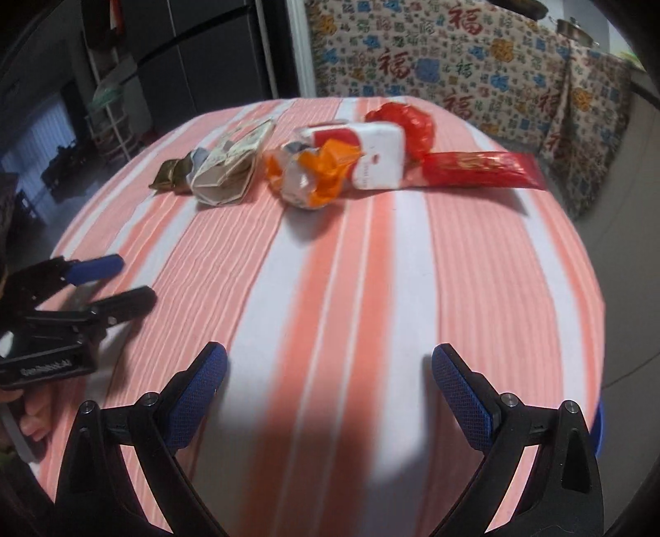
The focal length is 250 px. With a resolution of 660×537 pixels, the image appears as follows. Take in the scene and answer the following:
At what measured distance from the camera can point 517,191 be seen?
0.594 feet

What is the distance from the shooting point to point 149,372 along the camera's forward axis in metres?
0.117

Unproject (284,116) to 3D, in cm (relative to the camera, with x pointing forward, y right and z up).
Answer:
(32.7, -6.4, 23.7)

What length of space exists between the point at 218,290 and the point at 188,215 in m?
0.099

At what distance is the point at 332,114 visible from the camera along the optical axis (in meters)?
0.314

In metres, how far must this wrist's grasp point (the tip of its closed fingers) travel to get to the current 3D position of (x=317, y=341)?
0.009

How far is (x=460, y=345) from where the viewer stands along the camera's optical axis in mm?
113

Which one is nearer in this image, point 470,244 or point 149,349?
point 149,349

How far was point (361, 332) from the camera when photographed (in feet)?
0.408

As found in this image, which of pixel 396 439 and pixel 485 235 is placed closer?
pixel 396 439

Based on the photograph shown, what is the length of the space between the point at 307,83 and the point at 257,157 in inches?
35.55

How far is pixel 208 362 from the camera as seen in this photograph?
95 millimetres

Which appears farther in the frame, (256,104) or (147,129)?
(147,129)

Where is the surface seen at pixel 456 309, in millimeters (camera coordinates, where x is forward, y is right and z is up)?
(125, 71, -19)

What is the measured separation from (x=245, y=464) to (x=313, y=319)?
0.083 metres

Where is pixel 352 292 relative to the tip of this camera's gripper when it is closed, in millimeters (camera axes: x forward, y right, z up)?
(9, 13, 26)

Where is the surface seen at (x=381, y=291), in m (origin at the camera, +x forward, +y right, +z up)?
(0.137, 0.030, -0.009)

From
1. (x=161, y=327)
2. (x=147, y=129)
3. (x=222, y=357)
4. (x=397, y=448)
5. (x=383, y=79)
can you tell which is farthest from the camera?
(x=147, y=129)

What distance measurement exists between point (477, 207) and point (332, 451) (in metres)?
0.193

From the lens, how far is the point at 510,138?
0.700 meters

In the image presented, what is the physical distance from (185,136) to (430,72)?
0.825 meters

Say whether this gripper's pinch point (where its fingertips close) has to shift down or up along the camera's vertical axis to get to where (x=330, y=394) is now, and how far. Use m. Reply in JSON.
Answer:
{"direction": "down", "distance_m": 0.019}

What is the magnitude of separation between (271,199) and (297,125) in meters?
0.170

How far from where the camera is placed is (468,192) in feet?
0.600

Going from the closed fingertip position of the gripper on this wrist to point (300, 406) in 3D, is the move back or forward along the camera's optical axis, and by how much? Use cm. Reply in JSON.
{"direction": "back", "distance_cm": 2.4}

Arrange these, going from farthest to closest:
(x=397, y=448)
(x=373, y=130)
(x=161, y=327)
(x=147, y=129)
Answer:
(x=147, y=129)
(x=373, y=130)
(x=161, y=327)
(x=397, y=448)

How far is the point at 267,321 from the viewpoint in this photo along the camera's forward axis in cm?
13.3
